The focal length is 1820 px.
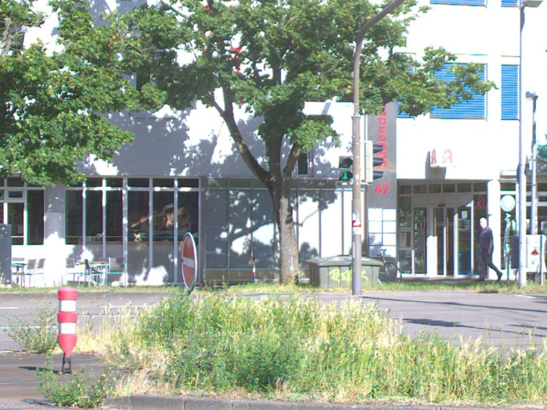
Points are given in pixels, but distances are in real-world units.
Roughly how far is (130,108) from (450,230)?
1356 centimetres

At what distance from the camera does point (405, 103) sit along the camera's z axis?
51877 millimetres

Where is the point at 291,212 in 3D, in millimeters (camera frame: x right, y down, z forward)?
(453, 184, 45810)

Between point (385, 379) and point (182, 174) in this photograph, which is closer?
point (385, 379)

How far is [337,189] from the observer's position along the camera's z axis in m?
51.4

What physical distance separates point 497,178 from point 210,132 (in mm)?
8909

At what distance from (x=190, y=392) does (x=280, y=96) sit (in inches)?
1158

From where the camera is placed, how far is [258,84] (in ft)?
140

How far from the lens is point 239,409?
1335 cm

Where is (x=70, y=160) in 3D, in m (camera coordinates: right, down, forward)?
(-4.05, -0.90, 36.56)

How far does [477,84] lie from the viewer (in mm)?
42796

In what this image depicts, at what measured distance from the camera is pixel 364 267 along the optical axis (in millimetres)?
44775

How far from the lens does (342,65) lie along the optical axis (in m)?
43.8

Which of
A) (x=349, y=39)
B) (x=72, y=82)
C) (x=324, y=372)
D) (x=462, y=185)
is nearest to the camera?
(x=324, y=372)

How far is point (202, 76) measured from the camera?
4440 cm

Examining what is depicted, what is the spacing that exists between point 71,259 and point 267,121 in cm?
668

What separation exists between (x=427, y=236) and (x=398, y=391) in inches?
1661

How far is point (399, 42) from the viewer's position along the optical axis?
141ft

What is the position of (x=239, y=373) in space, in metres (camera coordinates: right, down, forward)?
(-0.26, 1.29, 14.03)

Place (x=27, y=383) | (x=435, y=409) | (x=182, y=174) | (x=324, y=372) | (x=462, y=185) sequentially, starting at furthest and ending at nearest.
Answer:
(x=462, y=185)
(x=182, y=174)
(x=27, y=383)
(x=324, y=372)
(x=435, y=409)

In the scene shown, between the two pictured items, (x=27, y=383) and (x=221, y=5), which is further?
(x=221, y=5)

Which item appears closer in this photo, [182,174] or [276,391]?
[276,391]

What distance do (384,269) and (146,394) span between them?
30.8 meters
